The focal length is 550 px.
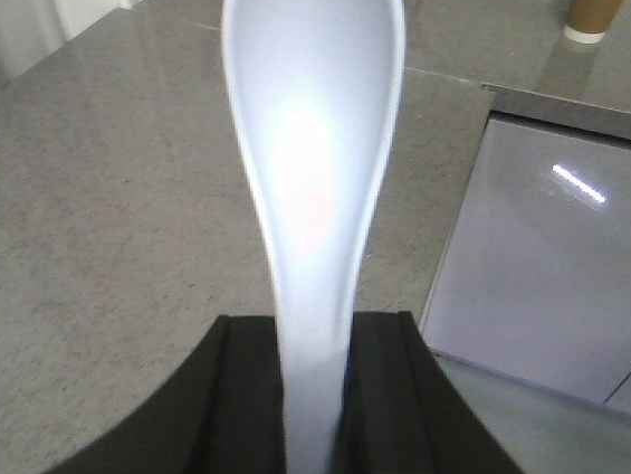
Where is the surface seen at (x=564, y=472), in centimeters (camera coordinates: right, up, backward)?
(54.0, -50.9, -123.4)

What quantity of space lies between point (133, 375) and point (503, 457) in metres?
0.46

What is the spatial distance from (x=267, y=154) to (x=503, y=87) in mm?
732

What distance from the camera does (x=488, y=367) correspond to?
1290 millimetres

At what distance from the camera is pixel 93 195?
633 millimetres

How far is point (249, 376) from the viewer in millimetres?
94

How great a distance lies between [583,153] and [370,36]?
786 mm

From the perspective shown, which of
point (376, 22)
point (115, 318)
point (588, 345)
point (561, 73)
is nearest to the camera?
point (376, 22)

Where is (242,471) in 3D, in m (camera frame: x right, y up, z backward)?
(-0.010, -0.032, -0.076)

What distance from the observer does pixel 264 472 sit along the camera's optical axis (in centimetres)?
7.6

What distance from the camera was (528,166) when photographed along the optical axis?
838mm

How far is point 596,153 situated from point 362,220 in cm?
79.0

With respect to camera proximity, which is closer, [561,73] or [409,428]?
[409,428]

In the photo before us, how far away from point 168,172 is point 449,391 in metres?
0.61

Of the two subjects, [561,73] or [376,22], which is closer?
[376,22]

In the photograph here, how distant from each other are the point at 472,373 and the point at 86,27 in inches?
44.05

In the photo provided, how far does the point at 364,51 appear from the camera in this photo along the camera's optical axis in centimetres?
10.5

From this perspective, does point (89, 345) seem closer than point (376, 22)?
No

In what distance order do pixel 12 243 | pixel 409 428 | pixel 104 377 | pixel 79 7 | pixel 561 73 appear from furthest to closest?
1. pixel 79 7
2. pixel 561 73
3. pixel 12 243
4. pixel 104 377
5. pixel 409 428

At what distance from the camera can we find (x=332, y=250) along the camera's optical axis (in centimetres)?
10.4

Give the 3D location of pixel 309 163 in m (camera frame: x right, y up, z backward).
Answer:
(-0.001, 0.014, -0.106)

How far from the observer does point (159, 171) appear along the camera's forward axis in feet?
2.17

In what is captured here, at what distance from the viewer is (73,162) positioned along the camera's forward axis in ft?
2.20
